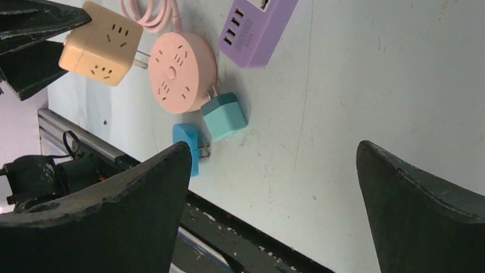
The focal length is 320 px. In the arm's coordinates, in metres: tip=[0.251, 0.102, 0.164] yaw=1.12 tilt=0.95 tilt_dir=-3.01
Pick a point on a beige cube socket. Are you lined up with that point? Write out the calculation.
Beige cube socket: pixel (102, 42)
Where the gripper would land, going straight down: (389, 107)
Error right in the image: about -0.224 m
Error up in the image: about 0.061 m
Image right, in the arm's axes = (cos(yaw), sin(yaw)) = (cos(1.12), sin(1.12)) = (0.436, 0.900)
Image up, in the arm's axes = (-sin(yaw), cos(yaw)) = (-0.900, 0.436)
Move = error right * image right + error up * image up = -0.224 * (0.436, 0.900) + 0.061 * (-0.900, 0.436) = (-0.153, -0.175) m
Goal = tip + move = (0.251, 0.102) + (-0.153, -0.175) = (0.098, -0.073) m
Distance to move = sqrt((-0.153)^2 + (-0.175)^2) = 0.232 m
Lined up (within 0.02 m)? 0.232 >= 0.02, so no
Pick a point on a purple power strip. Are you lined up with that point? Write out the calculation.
Purple power strip: pixel (254, 27)
Where the gripper would land, going straight down: (389, 107)
Error right in the image: about -0.120 m
Error up in the image: about 0.074 m
Image right, in the arm's axes = (cos(yaw), sin(yaw)) = (cos(1.12), sin(1.12)) = (0.436, 0.900)
Image up, in the arm's axes = (-sin(yaw), cos(yaw)) = (-0.900, 0.436)
Move = error right * image right + error up * image up = -0.120 * (0.436, 0.900) + 0.074 * (-0.900, 0.436) = (-0.119, -0.076) m
Goal = tip + move = (0.251, 0.102) + (-0.119, -0.076) = (0.132, 0.026) m
Distance to move = sqrt((-0.119)^2 + (-0.076)^2) = 0.141 m
Lined up (within 0.02 m)? 0.141 >= 0.02, so no
